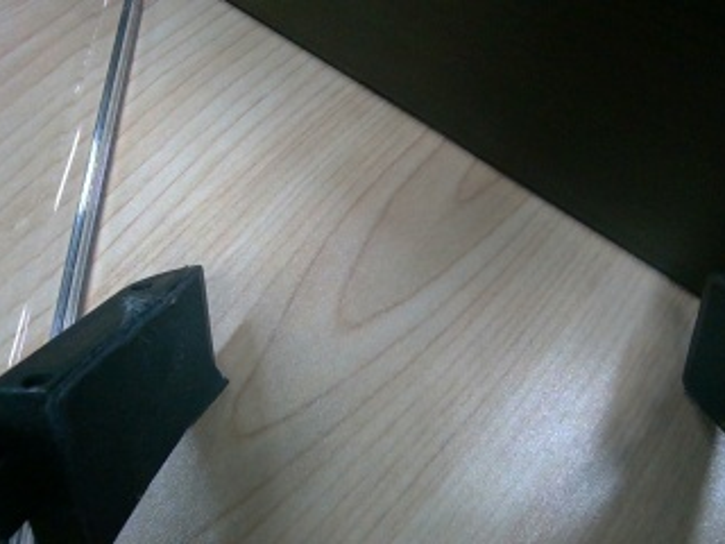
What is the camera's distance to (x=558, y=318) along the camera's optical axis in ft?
0.320

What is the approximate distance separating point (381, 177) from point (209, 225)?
4.0cm

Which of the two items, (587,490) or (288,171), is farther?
(288,171)

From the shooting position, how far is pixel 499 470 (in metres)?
0.087

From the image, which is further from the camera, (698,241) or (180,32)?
(180,32)

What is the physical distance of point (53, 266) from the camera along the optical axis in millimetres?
110

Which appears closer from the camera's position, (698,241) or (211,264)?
(698,241)

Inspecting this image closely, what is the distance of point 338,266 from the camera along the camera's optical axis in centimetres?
10.6

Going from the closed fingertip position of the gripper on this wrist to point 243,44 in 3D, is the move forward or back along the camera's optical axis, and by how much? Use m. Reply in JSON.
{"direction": "forward", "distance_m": 0.024}

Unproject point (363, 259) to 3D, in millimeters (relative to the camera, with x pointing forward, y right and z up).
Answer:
(106, 1, 3)

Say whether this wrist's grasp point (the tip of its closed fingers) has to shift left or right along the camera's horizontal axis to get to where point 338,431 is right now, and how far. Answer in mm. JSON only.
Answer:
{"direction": "left", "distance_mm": 23}

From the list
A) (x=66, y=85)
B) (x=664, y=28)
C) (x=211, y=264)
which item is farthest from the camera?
(x=66, y=85)

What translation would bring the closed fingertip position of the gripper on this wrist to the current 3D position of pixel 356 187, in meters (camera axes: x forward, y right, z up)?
(0.002, -0.020, 0.027)

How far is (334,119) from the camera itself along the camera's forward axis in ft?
0.405

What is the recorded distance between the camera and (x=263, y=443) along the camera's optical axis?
0.092 m

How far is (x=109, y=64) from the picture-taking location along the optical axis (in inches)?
5.35

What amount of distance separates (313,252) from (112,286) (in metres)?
0.043

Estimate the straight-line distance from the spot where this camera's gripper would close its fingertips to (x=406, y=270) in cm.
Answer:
1.5

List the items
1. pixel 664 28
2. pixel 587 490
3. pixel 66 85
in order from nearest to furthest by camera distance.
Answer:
pixel 664 28
pixel 587 490
pixel 66 85

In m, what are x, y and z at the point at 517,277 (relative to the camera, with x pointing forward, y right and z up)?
(0.102, 0.033, -0.001)

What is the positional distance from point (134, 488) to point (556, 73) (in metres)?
0.090

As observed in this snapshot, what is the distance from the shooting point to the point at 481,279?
4.03 inches

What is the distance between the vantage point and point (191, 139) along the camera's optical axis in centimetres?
12.3

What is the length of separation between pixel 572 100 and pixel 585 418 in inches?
2.29

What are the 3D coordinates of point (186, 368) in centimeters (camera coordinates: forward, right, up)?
(7.8, -2.7, -1.5)

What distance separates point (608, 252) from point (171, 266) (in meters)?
0.094
